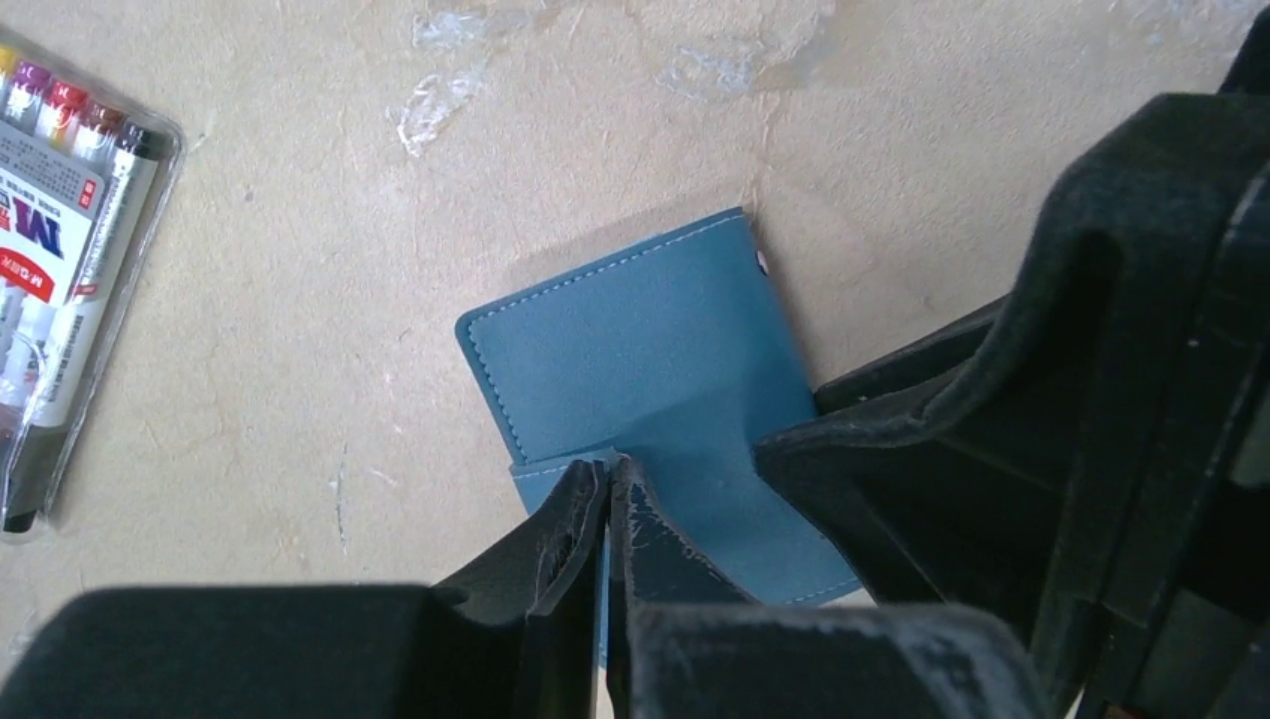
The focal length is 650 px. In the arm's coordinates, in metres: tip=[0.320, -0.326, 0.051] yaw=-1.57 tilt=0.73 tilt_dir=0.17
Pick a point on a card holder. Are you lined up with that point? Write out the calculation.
Card holder: pixel (644, 345)
Spot straight below the gripper: (636, 439)
Error right in the picture ≈ 0.004 m
Error up in the picture ≈ 0.028 m
Picture right, in the arm's axes = (cos(yaw), sin(yaw)) = (cos(-1.57), sin(-1.57)) = (0.001, -1.000)
Picture up, in the arm's axes = (-sin(yaw), cos(yaw)) = (1.000, 0.001)
Move = error right × picture right + error up × picture up = 0.004 × (0.001, -1.000) + 0.028 × (1.000, 0.001) = (0.028, -0.004) m
New position = tip + move = (0.320, -0.326) + (0.028, -0.004) = (0.348, -0.330) m
Distance to move = √(0.028² + (-0.004)²) = 0.028 m
Lined up (within 0.02 m)? 0.028 ≥ 0.02, so no
